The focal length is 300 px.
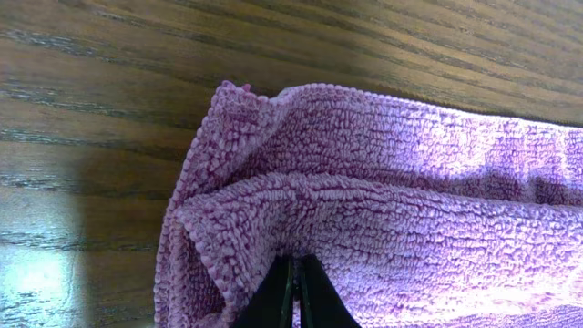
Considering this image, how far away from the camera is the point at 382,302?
10.2cm

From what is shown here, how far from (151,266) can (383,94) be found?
0.093 metres

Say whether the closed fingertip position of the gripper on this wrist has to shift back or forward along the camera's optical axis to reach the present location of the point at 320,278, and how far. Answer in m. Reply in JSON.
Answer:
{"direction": "back", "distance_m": 0.020}

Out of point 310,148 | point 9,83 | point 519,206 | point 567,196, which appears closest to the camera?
point 9,83

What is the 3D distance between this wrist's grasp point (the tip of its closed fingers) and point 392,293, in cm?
3.7

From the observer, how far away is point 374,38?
0.102m

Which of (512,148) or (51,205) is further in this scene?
(512,148)

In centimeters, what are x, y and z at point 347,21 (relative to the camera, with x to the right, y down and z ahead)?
(1.8, -4.7, 9.7)

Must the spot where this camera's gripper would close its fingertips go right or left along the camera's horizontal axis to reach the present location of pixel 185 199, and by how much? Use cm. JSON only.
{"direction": "left", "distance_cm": 2.7}

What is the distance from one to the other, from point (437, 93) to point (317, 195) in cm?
7.0

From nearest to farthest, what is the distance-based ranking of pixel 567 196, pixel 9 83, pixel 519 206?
pixel 9 83
pixel 519 206
pixel 567 196

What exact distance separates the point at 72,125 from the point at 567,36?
0.699ft

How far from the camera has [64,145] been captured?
71mm

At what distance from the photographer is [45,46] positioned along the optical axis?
0.067 m

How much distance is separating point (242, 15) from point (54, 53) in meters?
0.047

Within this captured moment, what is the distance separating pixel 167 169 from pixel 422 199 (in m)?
0.082

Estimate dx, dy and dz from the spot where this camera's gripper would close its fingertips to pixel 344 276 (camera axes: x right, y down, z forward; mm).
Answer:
(17, 2, -1)

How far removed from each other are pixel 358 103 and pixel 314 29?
27 mm

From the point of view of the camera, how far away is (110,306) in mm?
79

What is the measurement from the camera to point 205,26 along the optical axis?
0.262 feet

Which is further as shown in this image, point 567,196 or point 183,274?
point 567,196

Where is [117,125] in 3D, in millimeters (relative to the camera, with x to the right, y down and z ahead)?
(-45, -10, 75)

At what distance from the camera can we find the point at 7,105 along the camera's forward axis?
66 millimetres

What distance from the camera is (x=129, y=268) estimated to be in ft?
0.263

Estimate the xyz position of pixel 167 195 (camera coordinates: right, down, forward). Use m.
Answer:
(-0.035, 0.008, 0.082)

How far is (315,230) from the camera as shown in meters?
0.088

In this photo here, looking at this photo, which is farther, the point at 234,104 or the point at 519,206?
the point at 519,206
